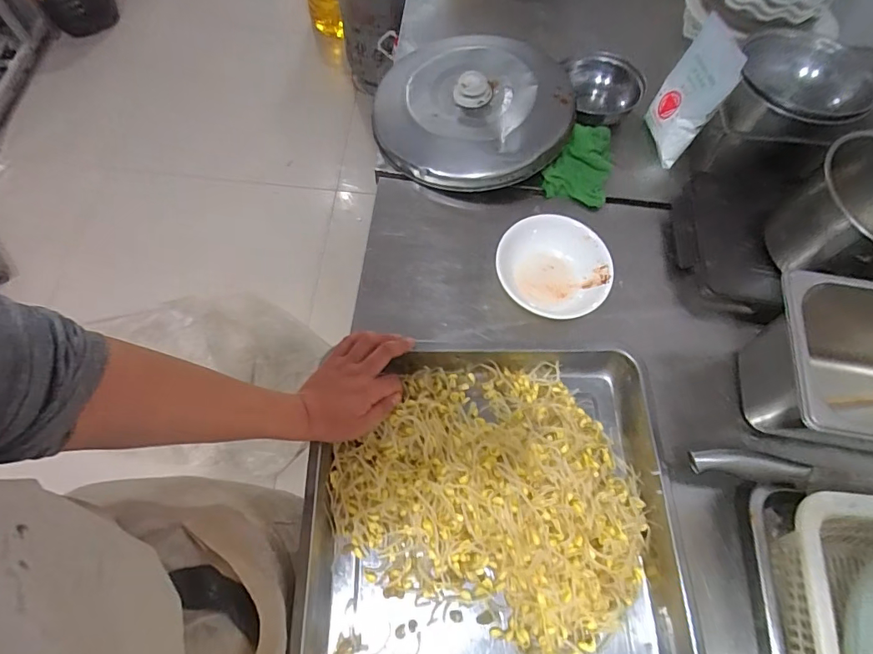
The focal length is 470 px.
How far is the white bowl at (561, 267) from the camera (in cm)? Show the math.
Opposite edges: (495, 267), (613, 267)
True size ~ 16.1 cm
Size in the image = 613 - 495 = 118 px
Distance from the camera = focal length * true size / size in the image = 470 * 16.1 / 118 = 64.1 cm
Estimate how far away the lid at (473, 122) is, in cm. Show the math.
Opposite edges: (372, 113), (574, 113)
True size ~ 31.9 cm
Size in the image = 574 - 372 = 202 px
Distance from the camera = focal length * true size / size in the image = 470 * 31.9 / 202 = 74.2 cm
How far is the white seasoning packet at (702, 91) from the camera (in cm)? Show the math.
Opposite edges: (734, 36), (656, 151)
True size ~ 21.8 cm
Size in the image = sqrt((734 - 656)**2 + (151 - 36)**2) = 139 px
Distance from the camera = focal length * true size / size in the image = 470 * 21.8 / 139 = 73.7 cm
